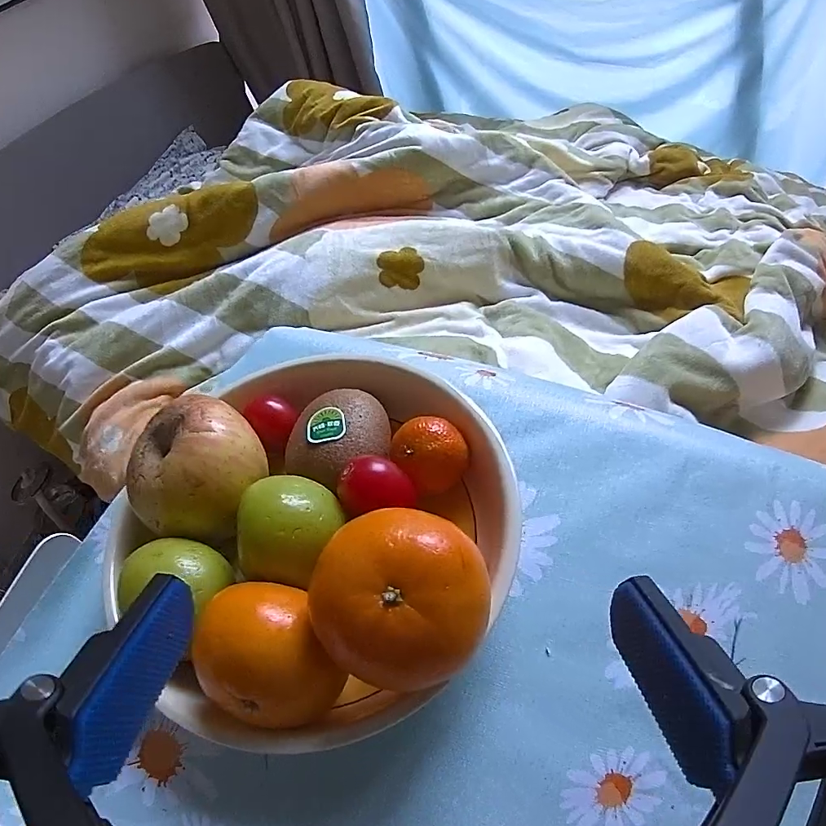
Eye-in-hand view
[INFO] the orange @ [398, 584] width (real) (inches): 2
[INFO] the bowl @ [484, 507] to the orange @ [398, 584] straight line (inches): 3
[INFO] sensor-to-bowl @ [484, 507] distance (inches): 8
